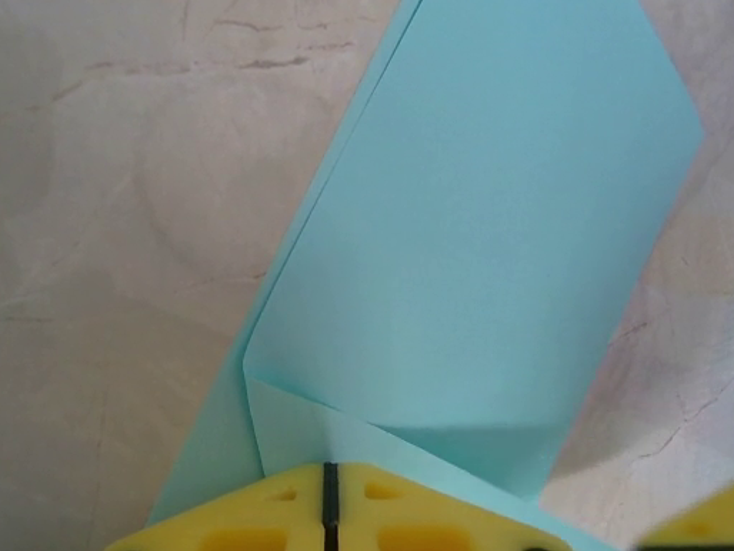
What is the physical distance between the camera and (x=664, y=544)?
0.118 metres

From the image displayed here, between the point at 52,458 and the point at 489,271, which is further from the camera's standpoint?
the point at 489,271

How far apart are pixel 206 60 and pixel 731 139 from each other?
0.158 meters

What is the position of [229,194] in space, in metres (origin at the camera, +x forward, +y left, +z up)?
(0.072, 0.018, 0.010)

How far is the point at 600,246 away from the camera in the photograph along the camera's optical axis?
133mm

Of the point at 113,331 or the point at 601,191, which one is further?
the point at 601,191

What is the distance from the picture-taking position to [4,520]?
2.43 inches

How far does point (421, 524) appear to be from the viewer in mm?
69

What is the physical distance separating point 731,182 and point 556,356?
8.9 centimetres

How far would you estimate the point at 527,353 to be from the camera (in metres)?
0.123

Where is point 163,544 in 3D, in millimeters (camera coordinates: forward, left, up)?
(62, 23, -31)

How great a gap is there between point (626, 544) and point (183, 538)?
0.166 meters

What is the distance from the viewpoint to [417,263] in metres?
0.096

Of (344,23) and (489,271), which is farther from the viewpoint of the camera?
(489,271)

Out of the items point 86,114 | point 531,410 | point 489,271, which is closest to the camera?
point 86,114

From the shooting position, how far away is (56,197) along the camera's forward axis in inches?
2.31

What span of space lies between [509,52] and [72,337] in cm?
8.3

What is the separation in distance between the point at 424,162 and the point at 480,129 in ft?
0.046

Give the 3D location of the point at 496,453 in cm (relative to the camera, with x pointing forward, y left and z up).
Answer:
(12.4, -2.8, -3.9)

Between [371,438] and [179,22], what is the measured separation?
2.78 inches

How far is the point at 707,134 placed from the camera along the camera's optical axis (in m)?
0.155

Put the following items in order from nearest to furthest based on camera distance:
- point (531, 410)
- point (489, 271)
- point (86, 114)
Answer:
point (86, 114)
point (489, 271)
point (531, 410)

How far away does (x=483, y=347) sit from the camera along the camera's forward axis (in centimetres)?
11.2
